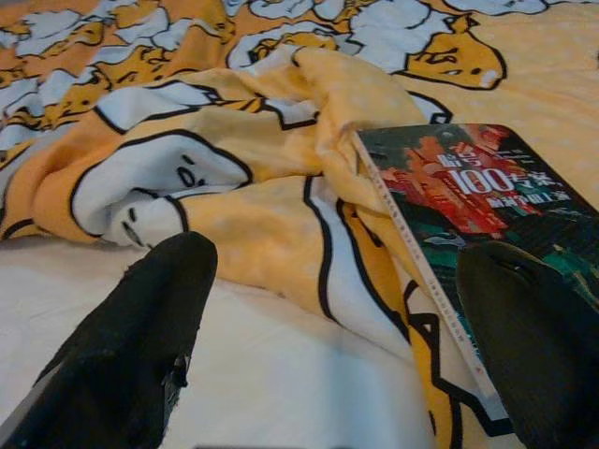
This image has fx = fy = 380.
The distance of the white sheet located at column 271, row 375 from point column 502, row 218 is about 0.177 m.
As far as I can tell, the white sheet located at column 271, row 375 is 0.240 m from the camera.
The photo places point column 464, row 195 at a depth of 0.255 m.
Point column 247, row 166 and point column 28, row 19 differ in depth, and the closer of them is point column 247, row 166.
